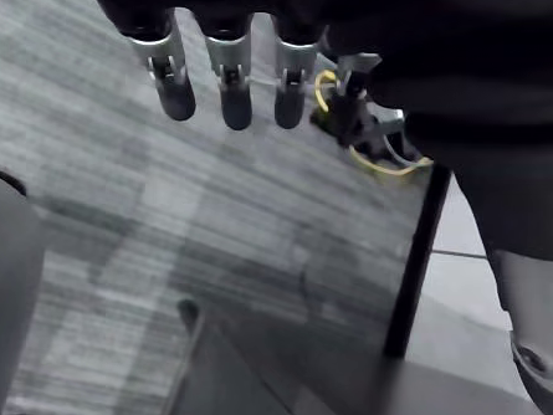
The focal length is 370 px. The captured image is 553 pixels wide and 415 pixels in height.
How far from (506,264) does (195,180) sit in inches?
23.44

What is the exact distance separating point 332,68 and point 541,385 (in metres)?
0.687

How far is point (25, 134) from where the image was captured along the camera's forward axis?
1.772 feet

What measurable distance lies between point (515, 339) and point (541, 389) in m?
0.030

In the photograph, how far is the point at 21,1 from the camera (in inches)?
21.18

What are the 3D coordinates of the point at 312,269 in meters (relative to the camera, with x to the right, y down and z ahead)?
(0.072, 0.120, 0.738)

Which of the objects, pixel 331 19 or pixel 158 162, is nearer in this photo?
pixel 331 19

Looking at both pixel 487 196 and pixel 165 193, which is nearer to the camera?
pixel 487 196

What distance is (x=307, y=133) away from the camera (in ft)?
2.408

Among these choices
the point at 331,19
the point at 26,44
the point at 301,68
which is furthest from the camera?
the point at 26,44

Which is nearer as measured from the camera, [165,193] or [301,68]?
[301,68]

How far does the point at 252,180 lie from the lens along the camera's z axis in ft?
2.251

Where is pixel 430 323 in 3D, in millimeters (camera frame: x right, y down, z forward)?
(301, 226, 736)

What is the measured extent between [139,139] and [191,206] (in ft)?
0.456

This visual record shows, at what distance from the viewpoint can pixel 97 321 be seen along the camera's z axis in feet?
1.907

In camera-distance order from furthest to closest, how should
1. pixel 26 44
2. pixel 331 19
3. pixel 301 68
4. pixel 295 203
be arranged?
pixel 295 203 > pixel 26 44 > pixel 301 68 > pixel 331 19

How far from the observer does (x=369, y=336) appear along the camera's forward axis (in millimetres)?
793

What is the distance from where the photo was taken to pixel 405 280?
2.710ft

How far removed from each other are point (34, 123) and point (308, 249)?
504mm

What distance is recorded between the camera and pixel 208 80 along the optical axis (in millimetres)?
654

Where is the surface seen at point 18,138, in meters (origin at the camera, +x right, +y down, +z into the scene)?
(-0.372, -0.100, 0.536)

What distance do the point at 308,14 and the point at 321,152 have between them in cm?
69.2

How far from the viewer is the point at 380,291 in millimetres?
806
